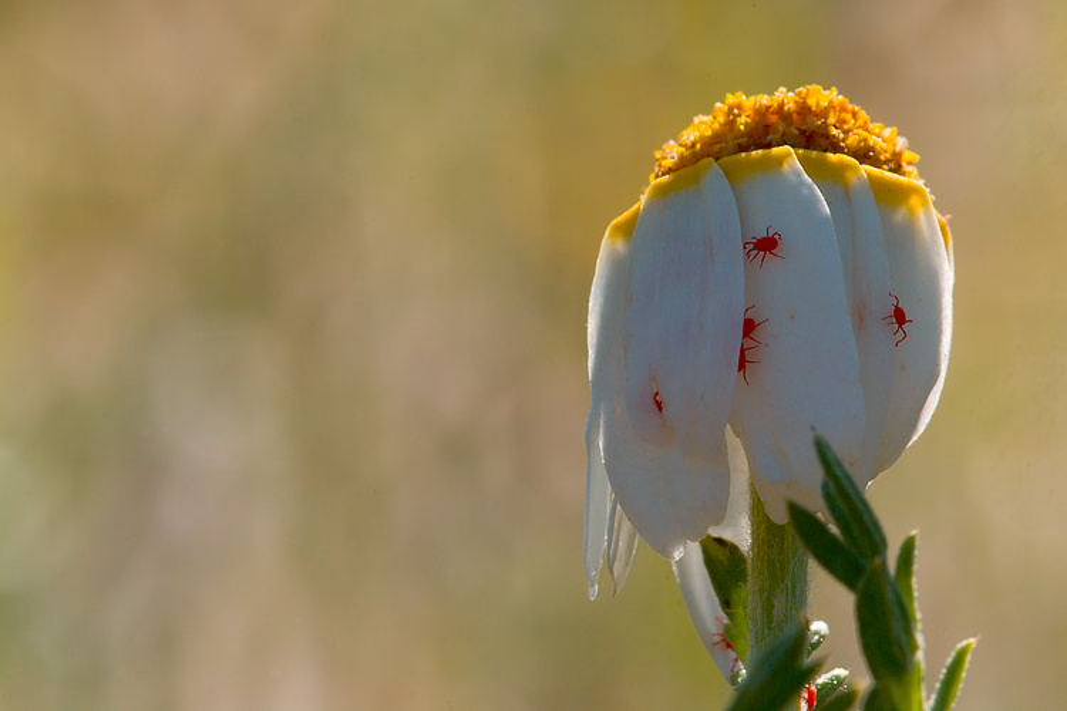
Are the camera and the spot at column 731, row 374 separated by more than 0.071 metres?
nope
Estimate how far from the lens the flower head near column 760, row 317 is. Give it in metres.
0.045 metres
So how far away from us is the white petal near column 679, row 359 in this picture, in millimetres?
44 millimetres
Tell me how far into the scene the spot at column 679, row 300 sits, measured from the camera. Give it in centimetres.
4.5 centimetres
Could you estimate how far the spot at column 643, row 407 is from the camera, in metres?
0.045 metres
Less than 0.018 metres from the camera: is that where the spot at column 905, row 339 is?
nope
